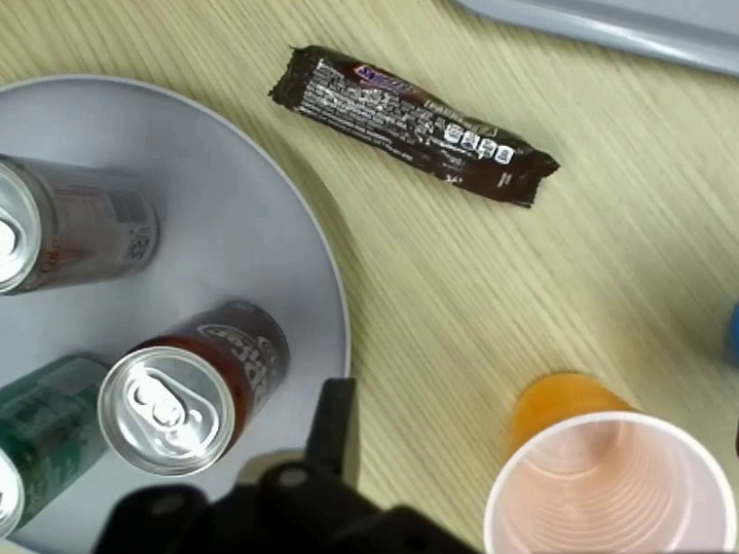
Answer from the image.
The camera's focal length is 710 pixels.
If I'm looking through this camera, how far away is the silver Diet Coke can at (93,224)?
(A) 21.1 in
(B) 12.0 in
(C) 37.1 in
B
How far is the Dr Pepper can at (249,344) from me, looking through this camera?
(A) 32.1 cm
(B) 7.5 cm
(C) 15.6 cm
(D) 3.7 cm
A
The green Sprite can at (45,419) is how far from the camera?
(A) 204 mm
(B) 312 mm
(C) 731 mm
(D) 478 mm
B
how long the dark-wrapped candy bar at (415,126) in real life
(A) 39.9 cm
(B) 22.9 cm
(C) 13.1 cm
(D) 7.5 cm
C
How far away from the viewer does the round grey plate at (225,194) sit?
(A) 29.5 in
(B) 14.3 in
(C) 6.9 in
B
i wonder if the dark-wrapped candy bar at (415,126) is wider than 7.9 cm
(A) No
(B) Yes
A
